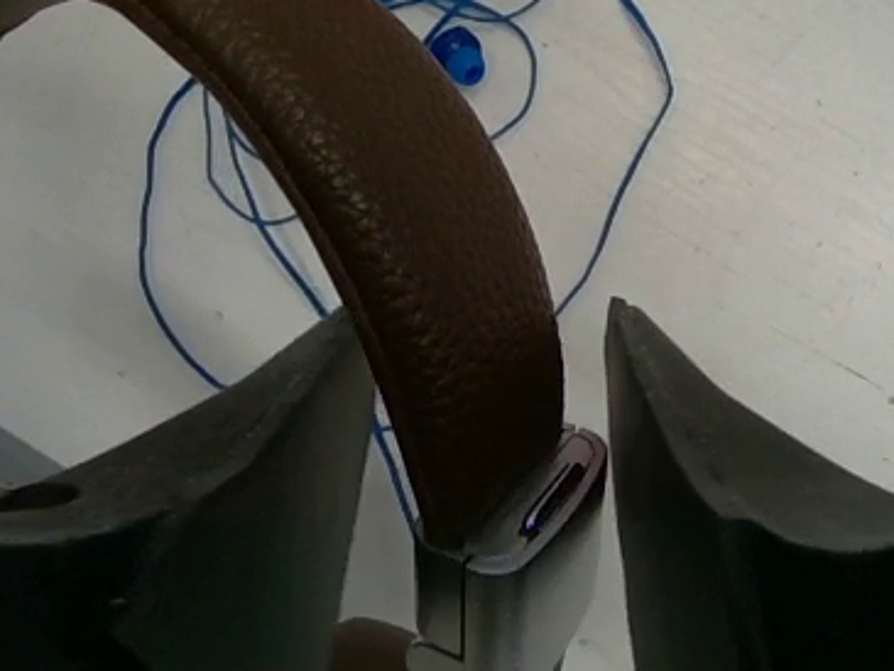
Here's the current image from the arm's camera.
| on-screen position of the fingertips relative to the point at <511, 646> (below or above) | above |
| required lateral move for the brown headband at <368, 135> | left |
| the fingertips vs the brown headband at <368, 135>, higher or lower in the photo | lower |
